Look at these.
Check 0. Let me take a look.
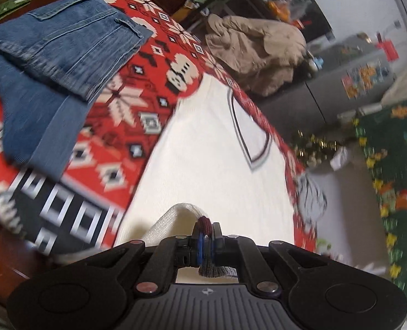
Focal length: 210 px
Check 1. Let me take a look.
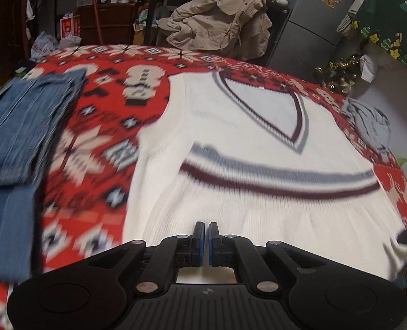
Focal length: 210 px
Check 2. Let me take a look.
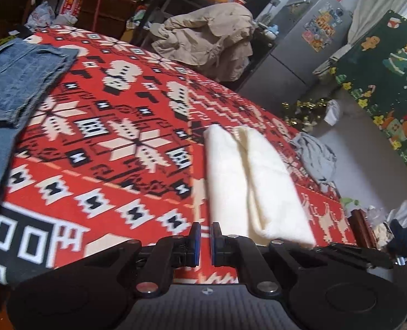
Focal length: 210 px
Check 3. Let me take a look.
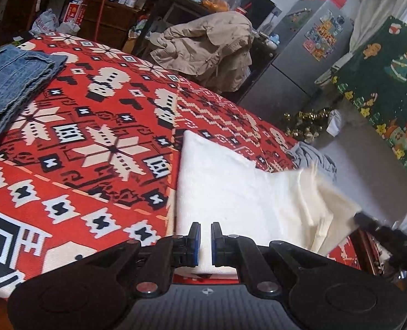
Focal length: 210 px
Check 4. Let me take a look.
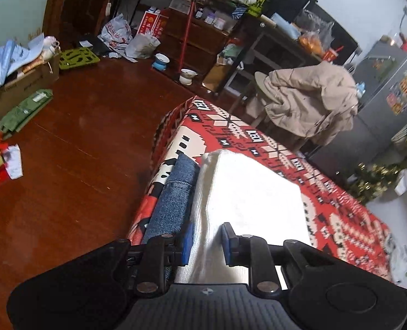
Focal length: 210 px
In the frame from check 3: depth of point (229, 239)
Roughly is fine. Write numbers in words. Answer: Four inches.
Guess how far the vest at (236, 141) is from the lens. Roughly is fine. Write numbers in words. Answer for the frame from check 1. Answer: Ten inches.
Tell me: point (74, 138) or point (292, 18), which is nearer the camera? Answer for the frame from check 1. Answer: Point (74, 138).
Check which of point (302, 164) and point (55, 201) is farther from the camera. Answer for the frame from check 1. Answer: Point (302, 164).
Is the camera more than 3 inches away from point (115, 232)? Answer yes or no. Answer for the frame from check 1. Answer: Yes.
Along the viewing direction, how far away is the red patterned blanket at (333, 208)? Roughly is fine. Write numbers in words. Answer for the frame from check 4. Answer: Seventeen inches.
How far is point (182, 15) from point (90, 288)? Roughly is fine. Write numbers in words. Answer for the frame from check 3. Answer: Seventy-six inches.
